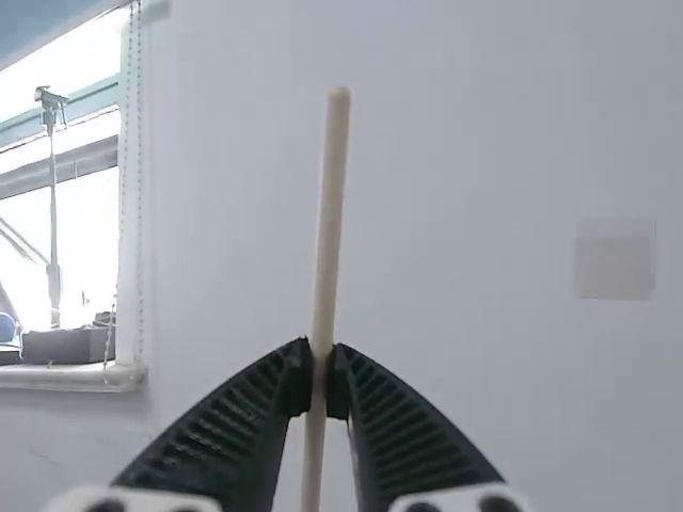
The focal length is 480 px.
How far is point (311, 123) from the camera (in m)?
0.55
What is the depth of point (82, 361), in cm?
73.0
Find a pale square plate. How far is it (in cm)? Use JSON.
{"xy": [614, 259], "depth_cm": 40.2}
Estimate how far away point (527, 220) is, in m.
0.44
